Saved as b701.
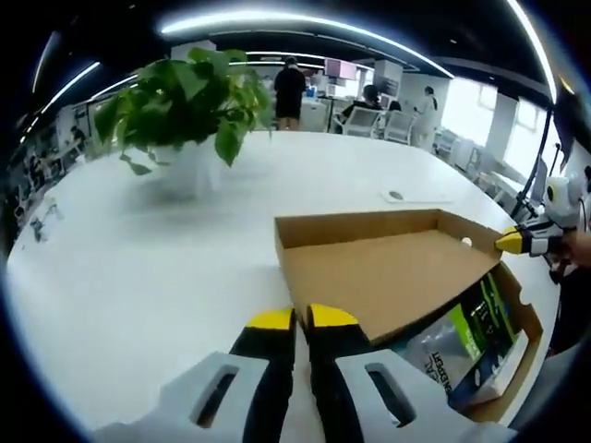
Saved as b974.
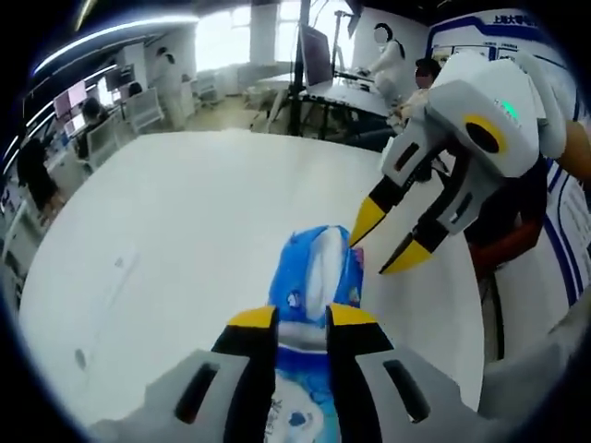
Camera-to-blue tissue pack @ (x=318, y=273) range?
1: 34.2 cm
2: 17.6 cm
2
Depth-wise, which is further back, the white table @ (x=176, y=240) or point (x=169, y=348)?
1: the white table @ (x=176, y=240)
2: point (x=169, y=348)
1
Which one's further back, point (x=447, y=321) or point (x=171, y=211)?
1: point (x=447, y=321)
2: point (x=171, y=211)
2
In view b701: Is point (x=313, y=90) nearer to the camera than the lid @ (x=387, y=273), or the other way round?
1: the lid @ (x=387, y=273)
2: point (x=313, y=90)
1
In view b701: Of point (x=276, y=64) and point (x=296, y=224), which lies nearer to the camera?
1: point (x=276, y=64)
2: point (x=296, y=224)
2
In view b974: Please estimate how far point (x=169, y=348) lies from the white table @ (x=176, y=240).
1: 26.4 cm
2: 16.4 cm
2
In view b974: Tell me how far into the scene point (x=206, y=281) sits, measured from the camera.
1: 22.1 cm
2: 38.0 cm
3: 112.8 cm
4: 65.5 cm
1
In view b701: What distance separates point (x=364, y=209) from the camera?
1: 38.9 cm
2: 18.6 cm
1
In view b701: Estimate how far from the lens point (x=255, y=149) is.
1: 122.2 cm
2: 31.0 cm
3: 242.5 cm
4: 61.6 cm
4
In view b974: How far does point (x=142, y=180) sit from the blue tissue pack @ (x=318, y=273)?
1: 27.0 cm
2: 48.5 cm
2
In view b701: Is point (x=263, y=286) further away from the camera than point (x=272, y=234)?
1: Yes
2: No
2
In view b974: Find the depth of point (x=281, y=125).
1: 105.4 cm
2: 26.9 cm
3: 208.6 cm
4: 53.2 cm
3
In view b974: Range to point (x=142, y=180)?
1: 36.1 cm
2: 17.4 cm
1
